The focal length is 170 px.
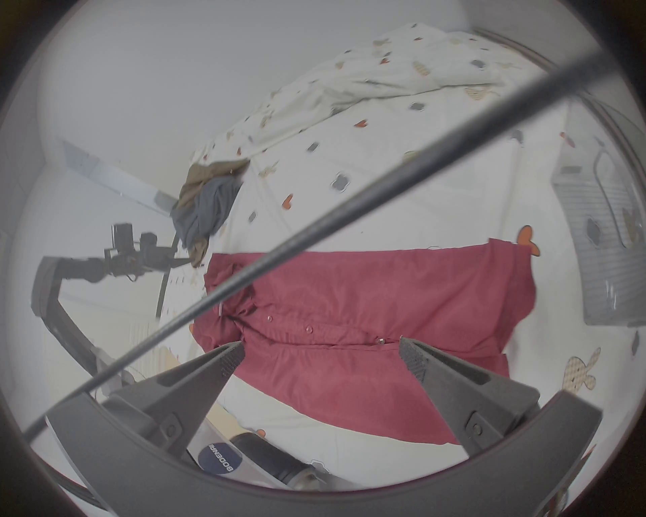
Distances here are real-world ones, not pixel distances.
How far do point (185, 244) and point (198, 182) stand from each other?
24.7 centimetres

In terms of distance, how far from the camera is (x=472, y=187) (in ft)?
0.620

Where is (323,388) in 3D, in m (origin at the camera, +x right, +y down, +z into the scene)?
(0.001, 0.172, 0.199)

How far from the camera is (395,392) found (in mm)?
152

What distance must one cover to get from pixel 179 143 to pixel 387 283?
1740mm

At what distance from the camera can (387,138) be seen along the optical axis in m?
0.298

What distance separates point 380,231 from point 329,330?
0.162 metres

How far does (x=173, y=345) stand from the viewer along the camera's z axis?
23.39 inches

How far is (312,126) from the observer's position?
1.567 feet

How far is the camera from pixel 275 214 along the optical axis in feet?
1.350

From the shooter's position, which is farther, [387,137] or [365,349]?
[387,137]

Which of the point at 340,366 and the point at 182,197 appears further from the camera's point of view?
the point at 182,197

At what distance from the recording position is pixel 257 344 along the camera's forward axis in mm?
292

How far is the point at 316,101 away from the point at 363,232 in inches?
18.63

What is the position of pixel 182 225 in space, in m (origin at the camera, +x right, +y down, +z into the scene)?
(-0.517, -0.125, 0.531)

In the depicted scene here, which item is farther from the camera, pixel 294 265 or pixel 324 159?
pixel 324 159

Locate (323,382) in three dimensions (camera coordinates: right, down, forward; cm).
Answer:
(0.1, 16.5, 20.4)

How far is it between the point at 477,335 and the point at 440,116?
387 millimetres

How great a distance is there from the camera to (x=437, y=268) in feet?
0.606

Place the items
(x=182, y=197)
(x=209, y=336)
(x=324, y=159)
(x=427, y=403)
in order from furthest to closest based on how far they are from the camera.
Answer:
(x=182, y=197) → (x=324, y=159) → (x=209, y=336) → (x=427, y=403)

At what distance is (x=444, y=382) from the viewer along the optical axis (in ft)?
0.172

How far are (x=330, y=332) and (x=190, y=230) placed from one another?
2.036 feet

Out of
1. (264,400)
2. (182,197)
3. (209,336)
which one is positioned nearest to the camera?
(264,400)
